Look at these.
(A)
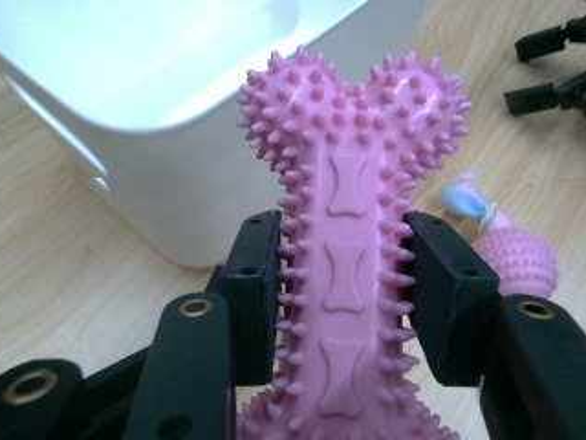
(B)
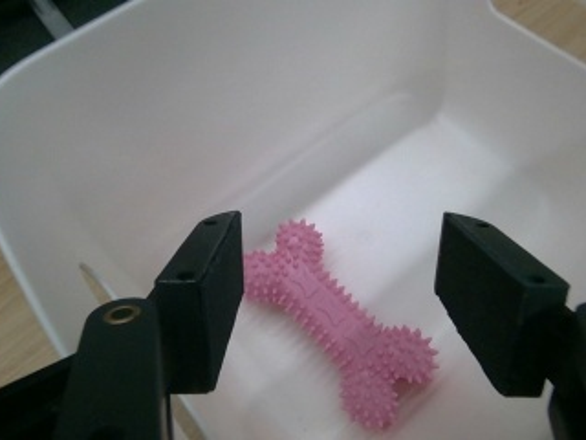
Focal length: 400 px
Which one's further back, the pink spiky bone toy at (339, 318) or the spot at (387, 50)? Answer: spot at (387, 50)
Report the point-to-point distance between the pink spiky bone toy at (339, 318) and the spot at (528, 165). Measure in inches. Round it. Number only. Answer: 7
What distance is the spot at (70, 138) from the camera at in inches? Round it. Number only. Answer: 6
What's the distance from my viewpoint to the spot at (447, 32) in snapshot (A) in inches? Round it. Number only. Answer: 16
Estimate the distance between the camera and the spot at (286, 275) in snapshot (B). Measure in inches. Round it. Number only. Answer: 9
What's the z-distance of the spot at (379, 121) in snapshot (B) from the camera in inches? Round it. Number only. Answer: 12
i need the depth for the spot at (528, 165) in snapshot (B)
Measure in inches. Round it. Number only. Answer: 10
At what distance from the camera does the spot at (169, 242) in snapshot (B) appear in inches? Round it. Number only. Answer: 10
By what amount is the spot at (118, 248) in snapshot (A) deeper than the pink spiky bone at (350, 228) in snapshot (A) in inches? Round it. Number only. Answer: 8
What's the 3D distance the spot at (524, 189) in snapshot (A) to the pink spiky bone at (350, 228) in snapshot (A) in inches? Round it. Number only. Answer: 12
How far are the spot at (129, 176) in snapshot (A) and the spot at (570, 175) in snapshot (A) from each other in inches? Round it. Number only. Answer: 14
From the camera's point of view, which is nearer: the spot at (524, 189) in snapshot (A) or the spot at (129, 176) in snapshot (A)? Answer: spot at (129, 176) in snapshot (A)
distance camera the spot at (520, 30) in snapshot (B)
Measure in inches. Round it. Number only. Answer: 9
